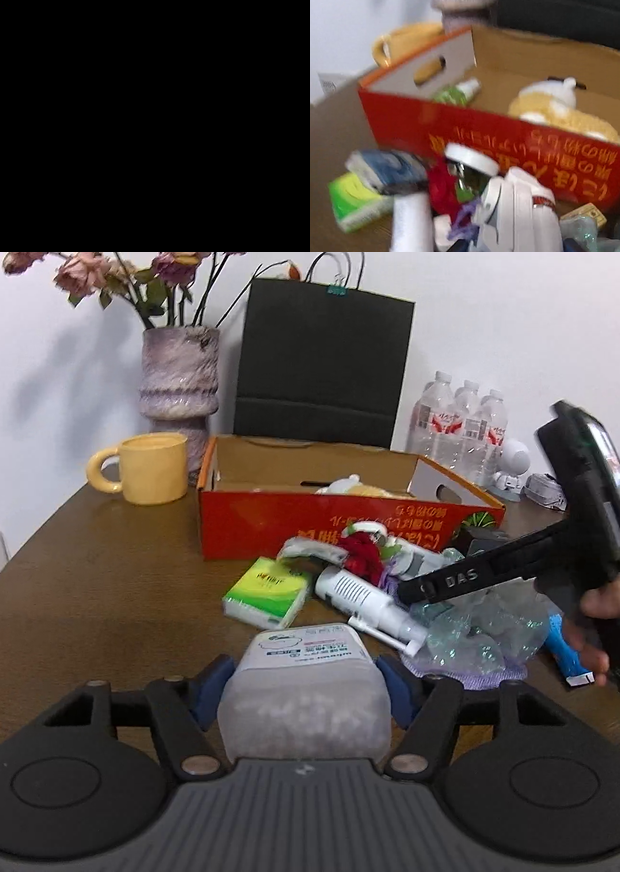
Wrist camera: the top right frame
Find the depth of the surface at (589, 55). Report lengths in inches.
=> 12.7 inches.
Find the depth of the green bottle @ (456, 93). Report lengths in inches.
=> 11.7 inches.
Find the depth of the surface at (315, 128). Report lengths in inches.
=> 13.4 inches.
